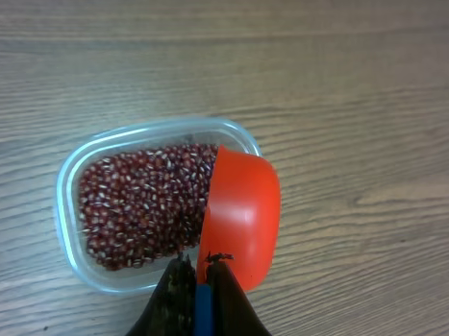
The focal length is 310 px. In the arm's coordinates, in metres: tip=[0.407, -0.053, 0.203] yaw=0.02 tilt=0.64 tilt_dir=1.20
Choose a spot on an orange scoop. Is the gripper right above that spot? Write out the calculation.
Orange scoop: pixel (243, 205)
Spot straight below the gripper: (152, 234)
Error right in the picture ≈ 0.019 m
Error up in the picture ≈ 0.022 m
Picture right, in the arm's axes = (cos(yaw), sin(yaw)) = (cos(0.02), sin(0.02)) = (1.000, 0.020)
Picture up, in the arm's axes = (-sin(yaw), cos(yaw)) = (-0.020, 1.000)
Move = error right * picture right + error up * picture up = 0.019 * (1.000, 0.020) + 0.022 * (-0.020, 1.000) = (0.019, 0.022) m
New position = tip + move = (0.407, -0.053) + (0.019, 0.022) = (0.426, -0.031) m
Length of the move = sqrt(0.019^2 + 0.022^2) = 0.029 m
Lined up (within 0.02 m)? 0.029 >= 0.02, so no
